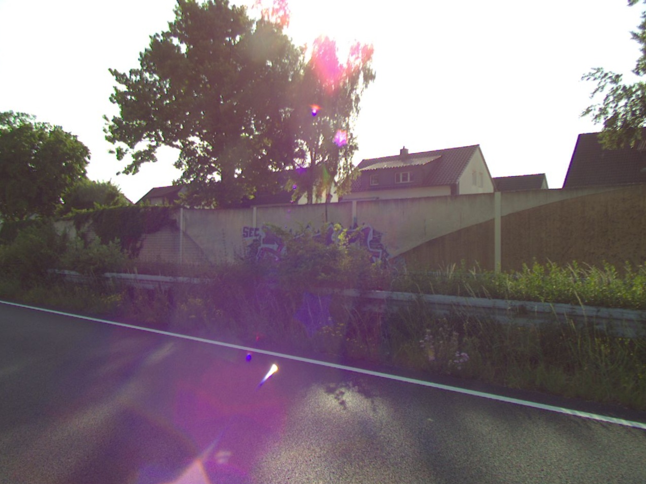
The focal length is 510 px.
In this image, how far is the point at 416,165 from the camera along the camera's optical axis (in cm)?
4330

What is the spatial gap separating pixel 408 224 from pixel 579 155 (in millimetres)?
24148

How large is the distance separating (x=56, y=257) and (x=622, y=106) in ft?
74.5

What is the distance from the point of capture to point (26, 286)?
13.4 m

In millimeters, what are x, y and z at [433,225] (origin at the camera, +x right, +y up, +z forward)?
(4235, 625, 20105)

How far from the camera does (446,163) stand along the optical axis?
147ft

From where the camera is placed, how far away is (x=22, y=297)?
40.9 feet

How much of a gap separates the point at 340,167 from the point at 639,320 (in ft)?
80.3

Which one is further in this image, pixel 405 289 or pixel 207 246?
pixel 207 246

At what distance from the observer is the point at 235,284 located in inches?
350

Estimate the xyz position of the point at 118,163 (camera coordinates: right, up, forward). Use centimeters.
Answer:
(-1350, 508, 3243)

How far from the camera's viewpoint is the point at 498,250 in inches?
734

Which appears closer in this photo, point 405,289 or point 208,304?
point 405,289

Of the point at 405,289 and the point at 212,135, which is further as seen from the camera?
the point at 212,135

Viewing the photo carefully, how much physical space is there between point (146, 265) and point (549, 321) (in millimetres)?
8136

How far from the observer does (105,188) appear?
44255 millimetres

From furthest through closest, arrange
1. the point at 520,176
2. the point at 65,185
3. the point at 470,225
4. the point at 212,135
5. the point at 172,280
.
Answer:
the point at 520,176 > the point at 65,185 > the point at 212,135 > the point at 470,225 > the point at 172,280

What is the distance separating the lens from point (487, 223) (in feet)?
62.0

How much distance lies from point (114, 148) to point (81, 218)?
7586 millimetres

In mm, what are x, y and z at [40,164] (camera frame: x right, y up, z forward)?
(-27006, 7186, 46282)

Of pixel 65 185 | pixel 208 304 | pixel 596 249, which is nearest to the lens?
pixel 208 304

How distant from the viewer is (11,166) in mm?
45281

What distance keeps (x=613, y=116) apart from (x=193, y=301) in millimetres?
20852
